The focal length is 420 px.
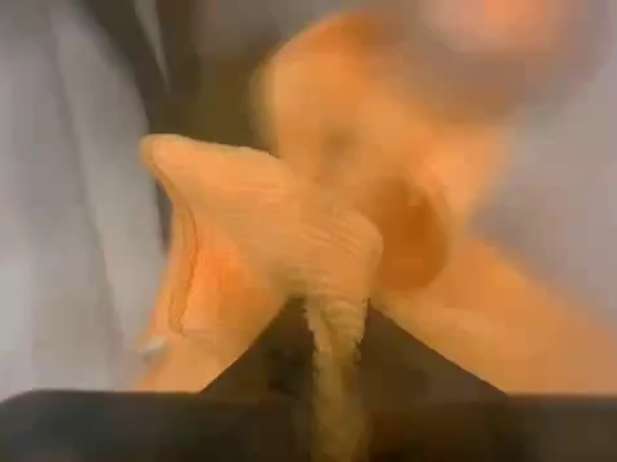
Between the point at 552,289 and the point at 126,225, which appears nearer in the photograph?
the point at 552,289

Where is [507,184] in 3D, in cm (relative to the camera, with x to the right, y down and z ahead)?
(8.0, -1.9, 17.4)

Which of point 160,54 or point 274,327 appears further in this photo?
point 160,54

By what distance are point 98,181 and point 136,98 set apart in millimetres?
49

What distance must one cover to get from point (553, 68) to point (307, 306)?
0.541 feet

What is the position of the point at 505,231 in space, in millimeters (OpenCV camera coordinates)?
(77, 0, 168)

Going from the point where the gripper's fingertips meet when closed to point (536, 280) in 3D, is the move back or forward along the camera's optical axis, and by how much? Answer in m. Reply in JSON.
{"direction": "forward", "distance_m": 0.050}

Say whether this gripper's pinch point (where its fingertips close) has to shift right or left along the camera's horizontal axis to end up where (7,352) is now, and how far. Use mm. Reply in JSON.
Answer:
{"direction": "left", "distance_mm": 141}

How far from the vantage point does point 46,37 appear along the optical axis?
0.238 meters

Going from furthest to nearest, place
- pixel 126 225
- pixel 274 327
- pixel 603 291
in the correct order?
pixel 126 225
pixel 603 291
pixel 274 327

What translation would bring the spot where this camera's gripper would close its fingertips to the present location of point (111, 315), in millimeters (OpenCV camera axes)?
(-91, 18, 69)

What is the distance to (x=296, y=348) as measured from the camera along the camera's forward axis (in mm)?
72

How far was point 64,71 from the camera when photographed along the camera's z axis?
227 mm

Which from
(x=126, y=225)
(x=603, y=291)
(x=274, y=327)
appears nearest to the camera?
(x=274, y=327)

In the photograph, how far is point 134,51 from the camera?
224 millimetres

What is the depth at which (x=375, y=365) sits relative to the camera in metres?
0.069

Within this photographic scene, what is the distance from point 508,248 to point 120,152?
183 mm

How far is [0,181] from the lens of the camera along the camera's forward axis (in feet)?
0.686

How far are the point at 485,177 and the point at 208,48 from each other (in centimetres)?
15.0

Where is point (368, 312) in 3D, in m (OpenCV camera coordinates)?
(0.013, 0.018, 0.090)

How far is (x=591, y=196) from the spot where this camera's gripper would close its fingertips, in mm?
125

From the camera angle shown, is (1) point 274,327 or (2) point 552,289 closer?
(1) point 274,327

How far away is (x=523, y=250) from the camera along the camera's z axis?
165 mm

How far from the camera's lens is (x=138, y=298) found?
17.9cm

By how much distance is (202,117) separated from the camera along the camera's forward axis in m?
0.205

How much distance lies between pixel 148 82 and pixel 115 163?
1.90 inches

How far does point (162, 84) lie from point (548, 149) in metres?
0.184
